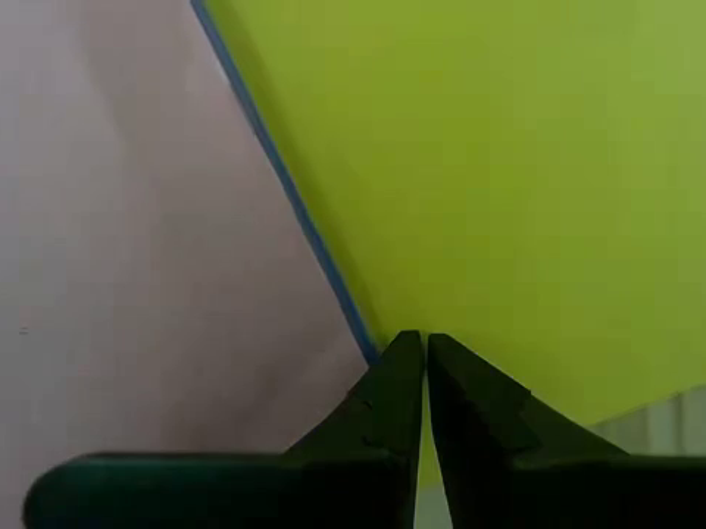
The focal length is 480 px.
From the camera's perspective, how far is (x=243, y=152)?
3.58 inches

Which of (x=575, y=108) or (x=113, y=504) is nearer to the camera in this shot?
(x=113, y=504)

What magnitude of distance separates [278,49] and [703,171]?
0.463 feet

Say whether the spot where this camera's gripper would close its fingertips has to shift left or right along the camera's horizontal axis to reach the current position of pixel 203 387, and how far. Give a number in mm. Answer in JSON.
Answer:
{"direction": "left", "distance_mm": 44}

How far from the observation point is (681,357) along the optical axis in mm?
154

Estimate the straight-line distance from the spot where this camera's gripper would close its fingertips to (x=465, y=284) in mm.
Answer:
26

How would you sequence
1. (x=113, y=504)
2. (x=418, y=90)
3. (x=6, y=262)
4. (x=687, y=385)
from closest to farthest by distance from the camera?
(x=113, y=504) → (x=6, y=262) → (x=418, y=90) → (x=687, y=385)

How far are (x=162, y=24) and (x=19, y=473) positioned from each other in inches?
3.16

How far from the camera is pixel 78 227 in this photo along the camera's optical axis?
82 millimetres

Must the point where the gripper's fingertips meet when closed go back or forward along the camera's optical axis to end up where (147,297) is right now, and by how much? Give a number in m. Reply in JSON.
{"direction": "back", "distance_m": 0.022}

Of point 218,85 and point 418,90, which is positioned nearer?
point 218,85

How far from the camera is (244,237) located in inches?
3.63

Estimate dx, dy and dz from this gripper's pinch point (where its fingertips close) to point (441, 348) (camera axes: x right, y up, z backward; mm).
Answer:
(2, 4, 18)

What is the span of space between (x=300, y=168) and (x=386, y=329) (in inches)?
1.69

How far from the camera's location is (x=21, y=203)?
7.9 centimetres

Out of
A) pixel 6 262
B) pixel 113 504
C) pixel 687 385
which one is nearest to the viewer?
pixel 113 504

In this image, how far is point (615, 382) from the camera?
14.4 centimetres

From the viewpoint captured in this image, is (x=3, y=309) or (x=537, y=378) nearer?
(x=3, y=309)

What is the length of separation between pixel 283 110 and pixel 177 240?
3.9 centimetres

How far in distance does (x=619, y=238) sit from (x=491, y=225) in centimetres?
4.7

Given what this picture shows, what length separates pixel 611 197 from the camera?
0.139 metres

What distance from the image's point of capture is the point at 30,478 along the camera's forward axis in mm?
82

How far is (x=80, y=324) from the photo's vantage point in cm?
8.3

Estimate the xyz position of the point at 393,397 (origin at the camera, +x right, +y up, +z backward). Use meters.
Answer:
(0.006, -0.020, -0.070)

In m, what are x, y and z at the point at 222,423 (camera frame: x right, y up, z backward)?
(-0.025, -0.031, -0.093)

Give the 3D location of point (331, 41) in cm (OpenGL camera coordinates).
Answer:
(-0.5, 5.1, -10.9)

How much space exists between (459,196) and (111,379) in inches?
3.49
